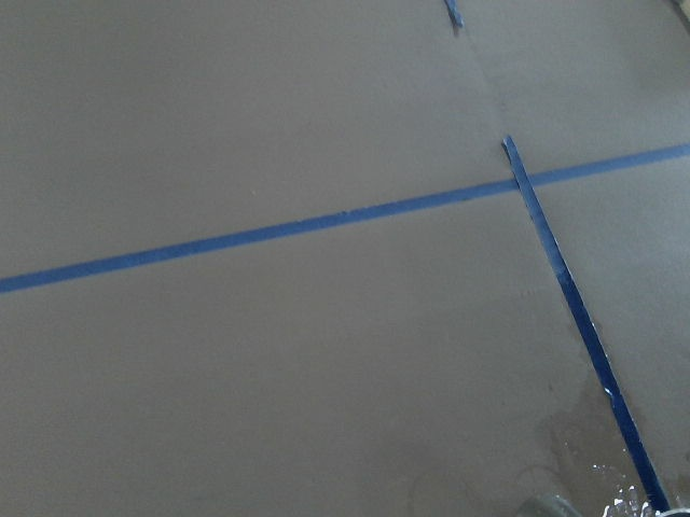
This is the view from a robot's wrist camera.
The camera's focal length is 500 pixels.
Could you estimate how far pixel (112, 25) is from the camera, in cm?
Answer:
~39.0 centimetres
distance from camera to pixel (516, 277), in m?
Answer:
~0.343 metres
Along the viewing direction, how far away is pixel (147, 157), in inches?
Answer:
~13.9 inches
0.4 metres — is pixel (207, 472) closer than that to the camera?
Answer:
Yes
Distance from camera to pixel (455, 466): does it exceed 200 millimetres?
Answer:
Yes
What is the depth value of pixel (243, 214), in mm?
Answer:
~344 millimetres
